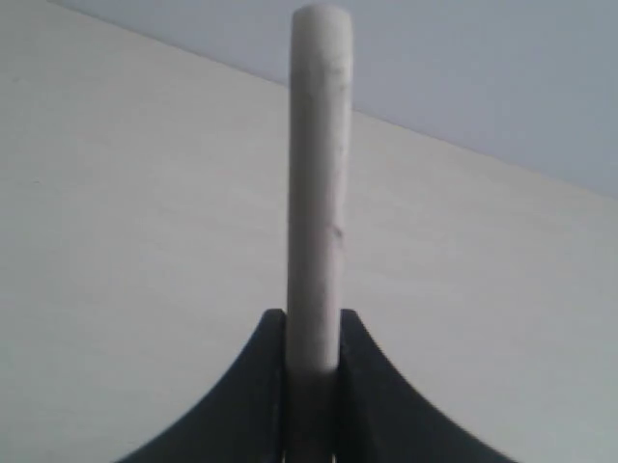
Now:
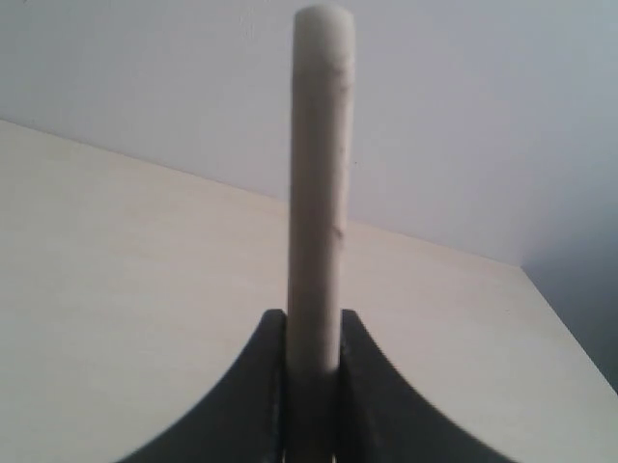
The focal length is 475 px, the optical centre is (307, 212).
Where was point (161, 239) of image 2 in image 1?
[405, 208]
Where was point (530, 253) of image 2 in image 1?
out of view
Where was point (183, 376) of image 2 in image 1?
[479, 384]
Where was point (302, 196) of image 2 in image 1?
moved
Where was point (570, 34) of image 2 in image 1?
out of view
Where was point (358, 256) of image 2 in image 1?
[610, 235]
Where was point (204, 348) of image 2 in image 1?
[488, 349]
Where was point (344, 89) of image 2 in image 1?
moved
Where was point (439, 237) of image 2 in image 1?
out of view
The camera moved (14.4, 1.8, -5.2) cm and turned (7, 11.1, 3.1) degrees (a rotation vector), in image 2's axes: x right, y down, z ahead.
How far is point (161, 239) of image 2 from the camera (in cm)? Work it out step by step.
Same point in image 1: (405, 208)
Lens distortion: small
With the camera's turn undone = (405, 208) rotated by (-7, -11.1, -3.1) degrees = (313, 263)
Disparity in x = 313 - 161 = 152 px
Pixels from centre = 313 - 307 = 6 px
Depth = (focal length × move right - pixels from centre × move ahead) / disparity = (475 × 14.4 - 6 × (-5.2)) / 152 = (6840 - (-31.2)) / 152 = 6871.2 / 152 = 45.2 cm
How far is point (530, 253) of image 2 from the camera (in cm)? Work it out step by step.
Same point in image 1: out of view, so can't triangulate
Depth ≈ 71.5 cm
